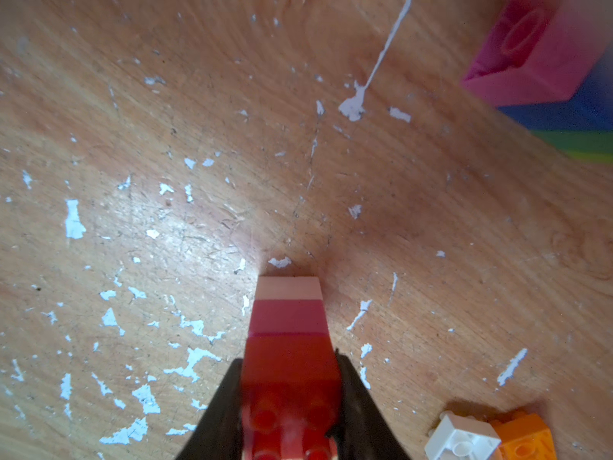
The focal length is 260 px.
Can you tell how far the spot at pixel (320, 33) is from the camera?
102 millimetres.
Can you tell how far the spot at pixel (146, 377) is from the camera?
152 millimetres.
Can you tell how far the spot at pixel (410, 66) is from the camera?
108 millimetres.
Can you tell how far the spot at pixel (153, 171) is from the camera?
114 millimetres.
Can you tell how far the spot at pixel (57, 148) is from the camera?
108 millimetres.
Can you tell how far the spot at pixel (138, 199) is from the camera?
117 millimetres.
